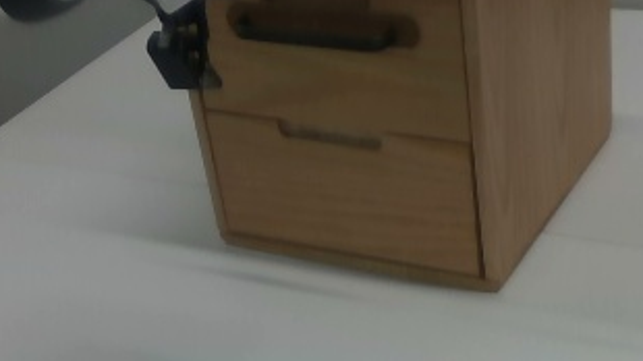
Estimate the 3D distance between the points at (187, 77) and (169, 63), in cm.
2.6
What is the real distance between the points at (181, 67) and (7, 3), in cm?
21.2
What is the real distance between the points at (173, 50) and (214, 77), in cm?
8.2
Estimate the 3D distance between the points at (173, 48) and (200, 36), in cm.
4.4
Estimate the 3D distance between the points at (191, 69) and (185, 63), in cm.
1.3
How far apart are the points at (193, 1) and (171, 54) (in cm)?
5.1
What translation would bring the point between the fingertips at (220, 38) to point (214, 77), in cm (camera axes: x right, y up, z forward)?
-0.1, -4.0, -3.6
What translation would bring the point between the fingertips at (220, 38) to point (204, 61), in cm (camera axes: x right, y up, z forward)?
-0.7, -3.1, -6.3
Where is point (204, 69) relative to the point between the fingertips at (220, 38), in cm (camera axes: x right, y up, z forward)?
-0.7, -3.7, -6.2
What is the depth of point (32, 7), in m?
0.817
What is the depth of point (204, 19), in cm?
101.7
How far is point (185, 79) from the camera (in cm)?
102.4
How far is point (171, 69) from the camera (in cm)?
100.7
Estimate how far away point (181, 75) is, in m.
1.027
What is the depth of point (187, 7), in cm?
99.9
